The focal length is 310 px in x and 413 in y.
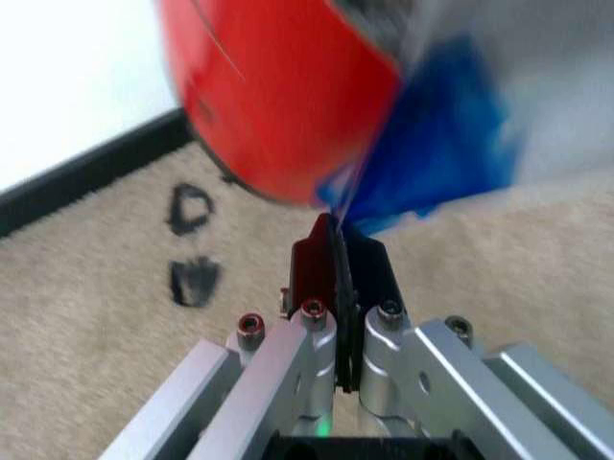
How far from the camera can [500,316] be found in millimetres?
356

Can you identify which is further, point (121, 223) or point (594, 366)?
point (121, 223)

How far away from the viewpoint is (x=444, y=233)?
401 mm

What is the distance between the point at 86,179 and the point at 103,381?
0.211m

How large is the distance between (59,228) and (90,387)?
0.617 ft

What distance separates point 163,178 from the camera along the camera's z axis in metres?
0.458

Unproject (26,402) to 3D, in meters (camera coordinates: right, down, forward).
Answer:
(-0.310, 0.141, 0.340)

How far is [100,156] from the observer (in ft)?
1.366

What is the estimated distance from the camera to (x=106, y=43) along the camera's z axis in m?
0.344

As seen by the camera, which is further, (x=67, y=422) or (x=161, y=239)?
(x=161, y=239)

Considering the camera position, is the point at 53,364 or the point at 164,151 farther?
the point at 164,151

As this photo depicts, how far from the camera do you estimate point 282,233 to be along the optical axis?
1.367 ft

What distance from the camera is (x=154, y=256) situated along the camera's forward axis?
0.412 m

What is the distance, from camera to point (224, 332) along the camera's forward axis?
14.50 inches

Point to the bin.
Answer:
(277, 96)

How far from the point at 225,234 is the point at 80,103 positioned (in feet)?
0.677

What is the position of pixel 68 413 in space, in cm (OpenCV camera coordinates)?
(-26.0, 14.9, 33.4)

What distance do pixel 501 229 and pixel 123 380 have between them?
1.561ft
